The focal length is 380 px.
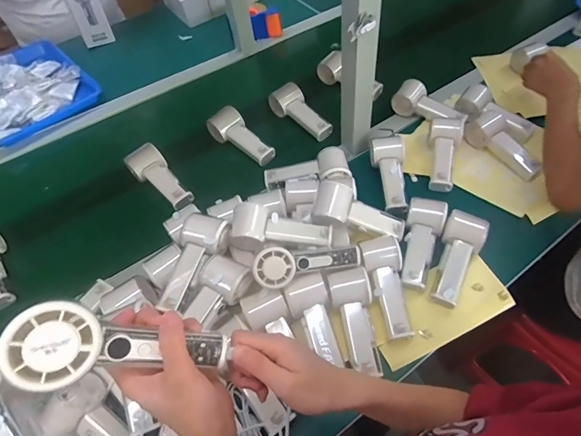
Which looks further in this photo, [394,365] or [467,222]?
[467,222]

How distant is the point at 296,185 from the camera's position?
64.6cm

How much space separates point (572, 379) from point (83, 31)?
1.428 m

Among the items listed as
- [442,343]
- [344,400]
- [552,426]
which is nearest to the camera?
[552,426]

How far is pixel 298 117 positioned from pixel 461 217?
0.390 meters

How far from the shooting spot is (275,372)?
0.331 m

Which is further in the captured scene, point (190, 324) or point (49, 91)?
point (49, 91)

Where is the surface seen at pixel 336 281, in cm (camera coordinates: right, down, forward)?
(6.8, 9.3, 54.9)

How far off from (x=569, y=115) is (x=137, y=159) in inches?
29.72

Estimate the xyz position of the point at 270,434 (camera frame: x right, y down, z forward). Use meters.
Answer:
(-0.023, 0.264, 0.470)

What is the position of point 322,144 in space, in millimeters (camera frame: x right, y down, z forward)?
(69, -152, 776)

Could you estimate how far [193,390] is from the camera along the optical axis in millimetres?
300

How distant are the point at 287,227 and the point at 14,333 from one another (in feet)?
1.205

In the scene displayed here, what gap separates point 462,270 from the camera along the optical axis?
55.5cm

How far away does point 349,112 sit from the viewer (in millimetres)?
662

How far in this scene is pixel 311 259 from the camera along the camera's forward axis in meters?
0.535

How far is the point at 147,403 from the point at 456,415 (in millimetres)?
312

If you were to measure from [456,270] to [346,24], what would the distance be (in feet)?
1.299

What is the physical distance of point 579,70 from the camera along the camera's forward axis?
0.808 metres

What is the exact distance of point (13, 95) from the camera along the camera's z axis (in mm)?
894

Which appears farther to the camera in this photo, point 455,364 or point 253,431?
point 455,364

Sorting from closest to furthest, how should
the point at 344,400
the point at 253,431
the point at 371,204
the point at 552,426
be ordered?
the point at 552,426, the point at 344,400, the point at 253,431, the point at 371,204

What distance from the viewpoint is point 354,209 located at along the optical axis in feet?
1.927
